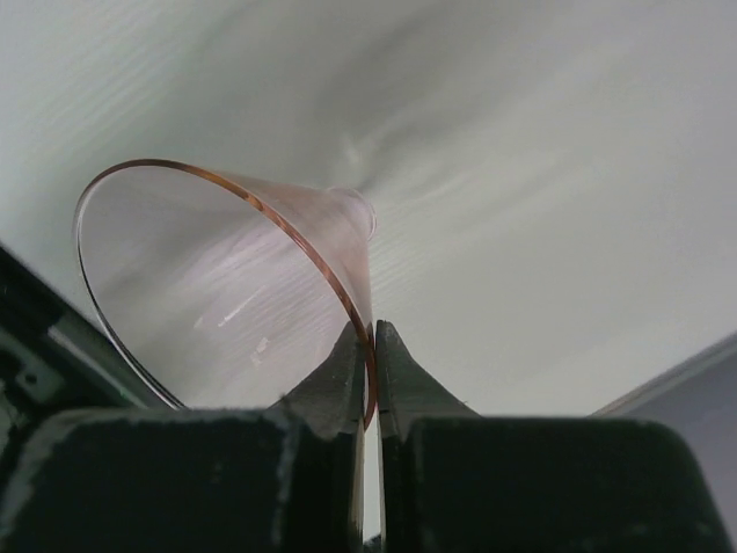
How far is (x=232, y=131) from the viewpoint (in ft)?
0.762

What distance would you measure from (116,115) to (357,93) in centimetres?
11.9

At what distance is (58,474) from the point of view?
31 mm

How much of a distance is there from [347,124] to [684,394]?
0.352 metres

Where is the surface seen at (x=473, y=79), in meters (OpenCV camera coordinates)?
(0.055, -0.104, 0.238)

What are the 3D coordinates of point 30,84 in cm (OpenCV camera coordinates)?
(-15.7, -9.0, 21.1)

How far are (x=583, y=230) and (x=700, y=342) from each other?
0.505 feet

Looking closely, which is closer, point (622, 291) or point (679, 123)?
point (679, 123)

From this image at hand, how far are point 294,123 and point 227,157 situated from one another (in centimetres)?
3.9

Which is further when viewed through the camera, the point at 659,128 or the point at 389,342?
the point at 659,128

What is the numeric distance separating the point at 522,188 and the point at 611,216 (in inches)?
2.62

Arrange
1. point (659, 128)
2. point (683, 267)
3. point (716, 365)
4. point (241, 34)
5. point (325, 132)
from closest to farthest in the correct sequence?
point (241, 34) < point (325, 132) < point (659, 128) < point (683, 267) < point (716, 365)

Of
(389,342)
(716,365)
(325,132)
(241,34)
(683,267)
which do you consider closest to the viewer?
(389,342)

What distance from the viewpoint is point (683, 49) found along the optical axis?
246 mm

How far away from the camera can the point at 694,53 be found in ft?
0.815

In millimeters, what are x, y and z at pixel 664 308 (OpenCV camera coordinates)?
(214, 23, 321)

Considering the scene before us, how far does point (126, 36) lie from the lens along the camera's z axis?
0.685ft

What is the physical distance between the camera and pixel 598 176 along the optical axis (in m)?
0.271

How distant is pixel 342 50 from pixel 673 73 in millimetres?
187

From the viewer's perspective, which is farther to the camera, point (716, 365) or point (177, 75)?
point (716, 365)

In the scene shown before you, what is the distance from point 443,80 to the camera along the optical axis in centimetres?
23.6

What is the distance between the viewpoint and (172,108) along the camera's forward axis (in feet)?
0.735

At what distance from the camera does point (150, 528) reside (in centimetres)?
2.9
